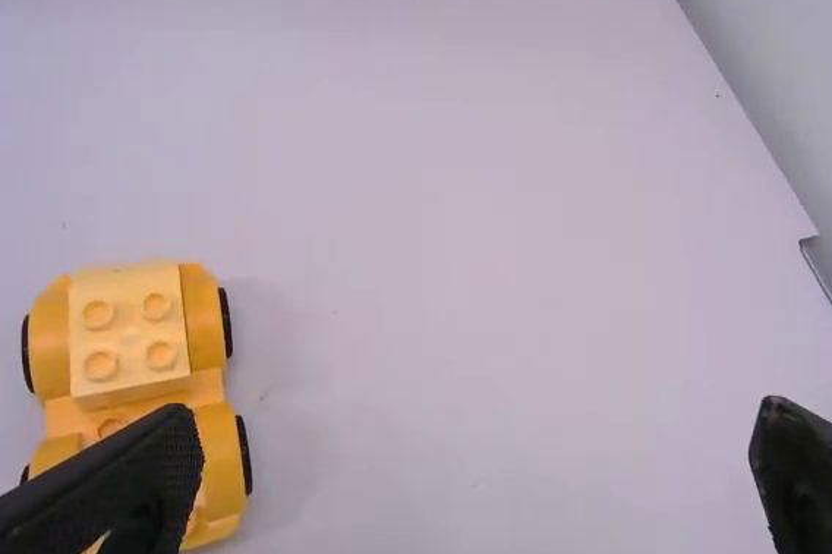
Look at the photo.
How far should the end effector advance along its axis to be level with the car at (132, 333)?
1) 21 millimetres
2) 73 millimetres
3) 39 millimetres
2) 73 millimetres
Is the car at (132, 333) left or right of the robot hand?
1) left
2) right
1) left
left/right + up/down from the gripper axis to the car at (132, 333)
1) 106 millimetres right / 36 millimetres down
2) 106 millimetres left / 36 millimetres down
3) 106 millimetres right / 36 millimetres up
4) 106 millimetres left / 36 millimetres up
2) 106 millimetres left / 36 millimetres down
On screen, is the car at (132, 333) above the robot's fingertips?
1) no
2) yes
2) yes
